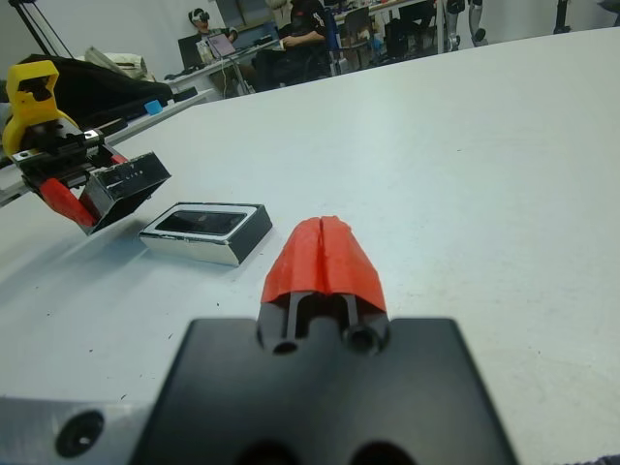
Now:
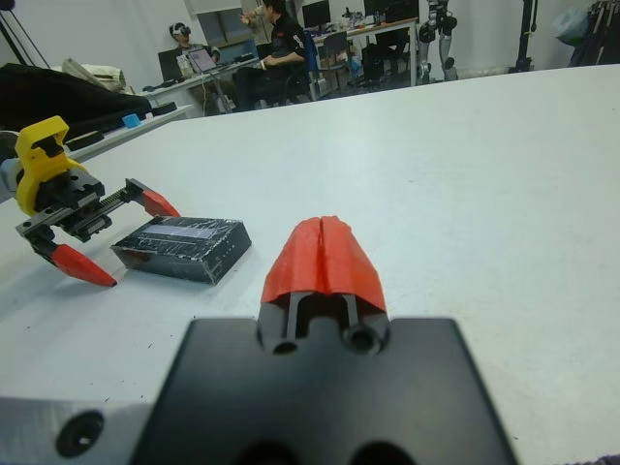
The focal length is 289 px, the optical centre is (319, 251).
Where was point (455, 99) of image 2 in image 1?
[495, 65]
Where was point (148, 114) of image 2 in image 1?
[170, 101]
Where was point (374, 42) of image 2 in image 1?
[397, 16]
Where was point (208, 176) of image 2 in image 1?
[230, 158]
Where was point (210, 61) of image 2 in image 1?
[229, 45]
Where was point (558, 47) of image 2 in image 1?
[600, 15]
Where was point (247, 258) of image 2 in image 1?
[269, 240]
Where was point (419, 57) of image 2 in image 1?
[447, 30]
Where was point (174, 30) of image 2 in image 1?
[193, 16]
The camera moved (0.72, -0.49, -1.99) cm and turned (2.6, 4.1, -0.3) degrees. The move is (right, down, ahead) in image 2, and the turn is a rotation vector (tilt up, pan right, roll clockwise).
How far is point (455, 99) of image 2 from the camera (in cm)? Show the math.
Match in image 1: (495, 65)
Lens distortion: small
With the camera's turn undone = (495, 65) rotated by (-2.6, -4.1, 0.3) degrees = (464, 91)
Shift in x = 464 − 455 = 9 px, too small to triangulate
Depth ≈ 49.4 cm
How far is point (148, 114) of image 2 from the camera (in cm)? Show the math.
Match in image 1: (170, 101)
Lens distortion: small
With the camera's turn undone = (170, 101) rotated by (-2.6, -4.1, 0.3) degrees = (147, 111)
Shift in y = 111 − 114 = -3 px, too small to triangulate
Depth ≈ 119.0 cm
